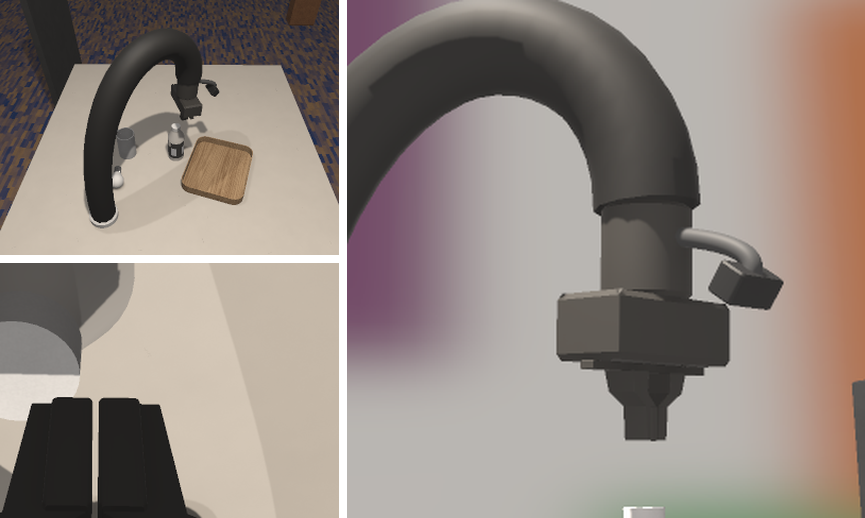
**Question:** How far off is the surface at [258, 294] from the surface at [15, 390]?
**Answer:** approx. 18.8 centimetres

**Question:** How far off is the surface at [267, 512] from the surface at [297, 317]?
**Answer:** approx. 13.8 centimetres

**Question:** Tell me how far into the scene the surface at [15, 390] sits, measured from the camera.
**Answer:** approx. 17.0 centimetres

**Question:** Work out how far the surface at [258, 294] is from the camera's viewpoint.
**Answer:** approx. 33.5 centimetres

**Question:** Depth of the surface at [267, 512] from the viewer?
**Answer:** approx. 43.2 centimetres

